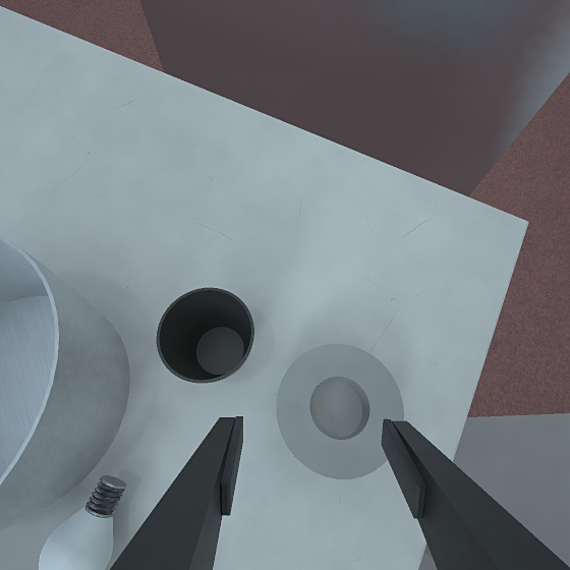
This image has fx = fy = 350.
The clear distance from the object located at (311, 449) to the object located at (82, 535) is 82 millimeters.
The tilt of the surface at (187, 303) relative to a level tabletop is 81 degrees.
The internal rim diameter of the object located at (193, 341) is 45 millimeters.
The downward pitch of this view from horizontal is 68 degrees.
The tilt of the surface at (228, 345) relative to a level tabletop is 0 degrees.
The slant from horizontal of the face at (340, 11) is 90 degrees.
